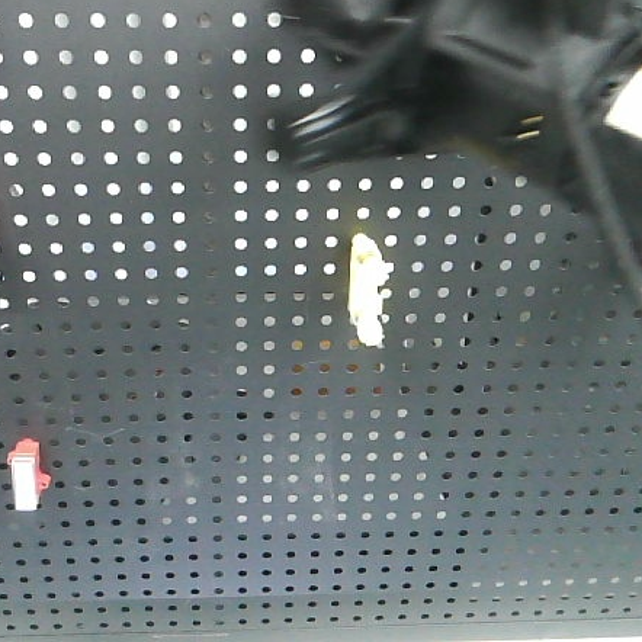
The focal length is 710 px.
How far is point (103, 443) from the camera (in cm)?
42.5
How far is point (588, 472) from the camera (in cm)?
44.8
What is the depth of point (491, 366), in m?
0.412
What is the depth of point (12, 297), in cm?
37.9
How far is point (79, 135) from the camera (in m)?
0.343
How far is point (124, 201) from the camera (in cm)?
35.8
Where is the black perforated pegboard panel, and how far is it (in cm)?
(79, 337), 39.1 cm
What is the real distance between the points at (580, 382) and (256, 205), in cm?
22.1
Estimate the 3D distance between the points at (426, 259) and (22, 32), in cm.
22.8
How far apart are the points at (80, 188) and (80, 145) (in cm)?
2.1
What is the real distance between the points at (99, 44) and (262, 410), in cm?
21.9
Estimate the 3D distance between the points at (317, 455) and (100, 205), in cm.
19.8
